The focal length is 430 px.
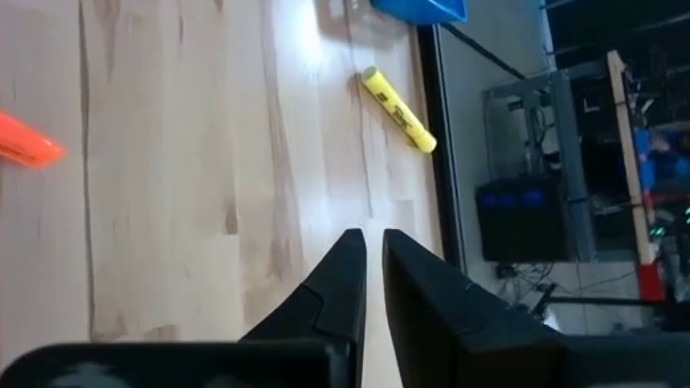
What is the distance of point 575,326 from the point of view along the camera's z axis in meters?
3.518

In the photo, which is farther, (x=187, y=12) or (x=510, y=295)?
(x=510, y=295)

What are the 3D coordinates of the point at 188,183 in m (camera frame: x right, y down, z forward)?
(-0.088, -0.006, 0.242)

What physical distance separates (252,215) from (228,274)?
41 millimetres

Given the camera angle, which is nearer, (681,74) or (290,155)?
(290,155)

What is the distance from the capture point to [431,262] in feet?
0.281

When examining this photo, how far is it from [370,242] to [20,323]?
0.822 feet

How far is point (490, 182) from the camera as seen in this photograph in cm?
272.3

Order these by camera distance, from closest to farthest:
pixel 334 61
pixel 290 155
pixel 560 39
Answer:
pixel 290 155, pixel 334 61, pixel 560 39

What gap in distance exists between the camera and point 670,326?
269.2 centimetres

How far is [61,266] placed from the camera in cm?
18.9

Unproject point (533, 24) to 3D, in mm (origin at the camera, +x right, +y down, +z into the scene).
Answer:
(1868, -1685, 4219)

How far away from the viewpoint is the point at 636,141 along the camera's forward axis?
2409 mm

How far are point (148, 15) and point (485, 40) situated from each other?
10.730ft

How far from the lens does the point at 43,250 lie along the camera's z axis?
0.604 feet

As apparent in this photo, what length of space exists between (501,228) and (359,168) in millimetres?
2326

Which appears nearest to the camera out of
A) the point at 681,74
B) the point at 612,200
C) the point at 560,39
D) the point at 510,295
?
the point at 612,200

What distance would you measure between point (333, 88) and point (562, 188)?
240.5cm

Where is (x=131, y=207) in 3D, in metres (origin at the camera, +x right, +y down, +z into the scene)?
(-0.107, 0.007, 0.216)

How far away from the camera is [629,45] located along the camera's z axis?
3.992m

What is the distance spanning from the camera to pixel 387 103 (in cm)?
40.4

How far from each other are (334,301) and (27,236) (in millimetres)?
173

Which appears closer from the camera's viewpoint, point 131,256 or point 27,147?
point 27,147
